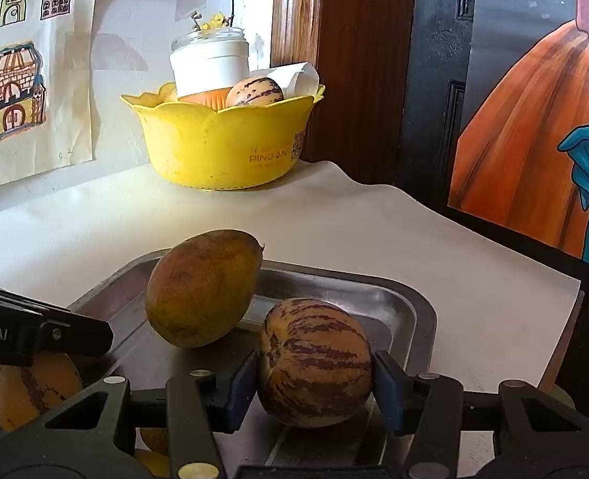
1. Using depth, how far is point (391, 64) from point (253, 194)?
a: 4.4 inches
b: 9.0 inches
c: 6.3 inches
d: 12.9 inches
d
2. Depth of point (566, 119) from the viewer?
a: 9.0 inches
b: 4.7 inches
c: 32.4 inches
d: 17.0 inches
d
3. As seen in the photo, which lies farther from the camera: point (240, 59) or point (197, 285)?
a: point (197, 285)
b: point (240, 59)
b
4. How far away does point (184, 399) sit from the point where this was shot?
a: 1.7 inches
b: 3.1 inches
b
5. How far is point (253, 194) from me, looking through this camera?
a: 15.4 inches
b: 7.9 inches
c: 30.2 inches
d: 4.0 inches
a
6. What is the distance between the camera and point (391, 64)?
a: 97.9 inches
b: 209.0 inches
c: 21.5 inches
d: 45.8 inches
c
